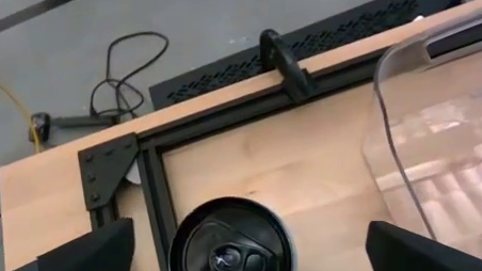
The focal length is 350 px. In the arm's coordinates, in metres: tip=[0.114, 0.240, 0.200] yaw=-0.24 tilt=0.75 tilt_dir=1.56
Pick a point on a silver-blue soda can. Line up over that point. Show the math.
Silver-blue soda can: pixel (230, 261)
Going straight down, the gripper lands at: (265, 258)
Error right in the image ≈ -0.015 m
Error up in the image ≈ -0.002 m
Image right, in the arm's axes = (cos(yaw), sin(yaw)) = (cos(-0.24), sin(-0.24)) = (0.971, -0.238)
Image up, in the arm's axes = (-sin(yaw), cos(yaw)) = (0.238, 0.971)
Move = error right × image right + error up × image up = -0.015 × (0.971, -0.238) + (-0.002) × (0.238, 0.971) = (-0.015, 0.002) m
New position = tip + move = (0.114, 0.240) + (-0.015, 0.002) = (0.099, 0.242) m
Length of the move = √((-0.015)² + 0.002²) = 0.015 m
Already lined up (within 0.02 m)? 0.015 < 0.02, so yes
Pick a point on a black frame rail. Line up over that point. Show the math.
Black frame rail: pixel (148, 196)
Going straight down, the gripper lands at: (265, 258)
Error right in the image ≈ -0.114 m
Error up in the image ≈ 0.077 m
Image right, in the arm's axes = (cos(yaw), sin(yaw)) = (cos(-0.24), sin(-0.24)) = (0.971, -0.238)
Image up, in the arm's axes = (-sin(yaw), cos(yaw)) = (0.238, 0.971)
Move = error right × image right + error up × image up = -0.114 × (0.971, -0.238) + 0.077 × (0.238, 0.971) = (-0.092, 0.102) m
New position = tip + move = (0.114, 0.240) + (-0.092, 0.102) = (0.022, 0.342) m
Length of the move = √((-0.092)² + 0.102²) = 0.137 m
Already lined up (within 0.02 m)? 0.137 ≥ 0.02, so no
